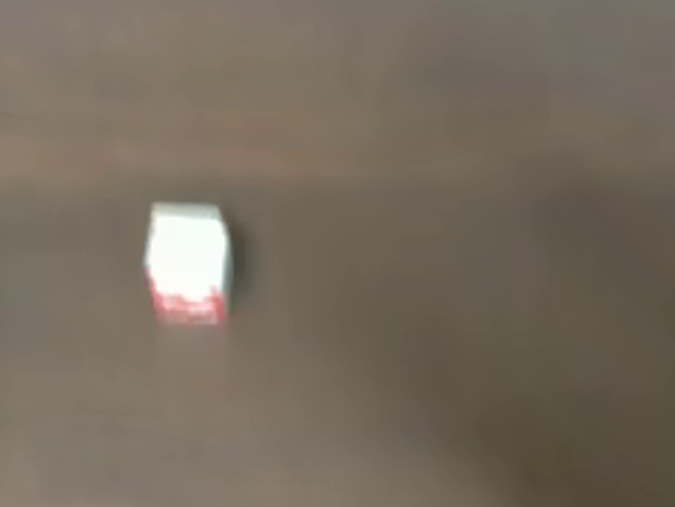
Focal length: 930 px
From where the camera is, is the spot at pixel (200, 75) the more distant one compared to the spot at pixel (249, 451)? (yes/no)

yes

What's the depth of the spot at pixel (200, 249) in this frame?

39cm

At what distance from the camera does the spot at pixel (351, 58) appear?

48cm

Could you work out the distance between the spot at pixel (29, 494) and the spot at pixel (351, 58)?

27cm

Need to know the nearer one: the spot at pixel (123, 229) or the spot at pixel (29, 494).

the spot at pixel (29, 494)

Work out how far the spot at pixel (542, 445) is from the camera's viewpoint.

38cm

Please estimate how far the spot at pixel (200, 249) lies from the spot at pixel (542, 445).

16cm

